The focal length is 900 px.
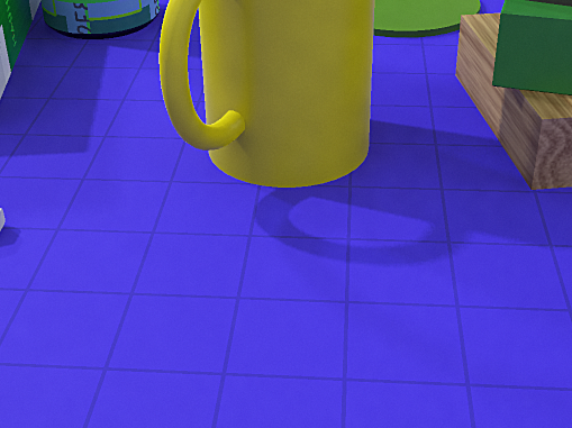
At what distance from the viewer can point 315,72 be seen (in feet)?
1.11

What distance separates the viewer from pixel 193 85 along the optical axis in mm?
446

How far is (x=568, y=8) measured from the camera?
13.83 inches

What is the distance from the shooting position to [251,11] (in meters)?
0.33

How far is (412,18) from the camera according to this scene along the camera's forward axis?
1.661ft

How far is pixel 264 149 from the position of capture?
35.7 cm

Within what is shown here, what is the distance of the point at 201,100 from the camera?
1.420 feet

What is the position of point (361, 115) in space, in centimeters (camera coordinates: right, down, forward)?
(3.1, -4.0, 36.6)

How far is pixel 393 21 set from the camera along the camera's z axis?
503mm

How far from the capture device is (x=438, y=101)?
0.43 meters

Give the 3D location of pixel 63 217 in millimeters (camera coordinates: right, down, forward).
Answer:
(-86, 1, 350)
